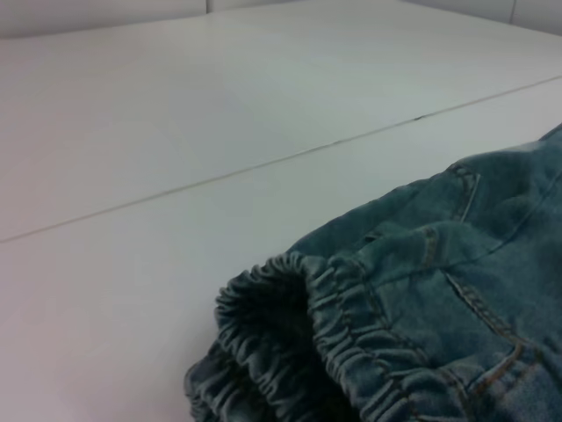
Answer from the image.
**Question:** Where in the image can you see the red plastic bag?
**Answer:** I can't see the red plastic bag here.

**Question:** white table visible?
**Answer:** Yes

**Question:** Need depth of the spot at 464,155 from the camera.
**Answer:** About 0.494m from the camera.

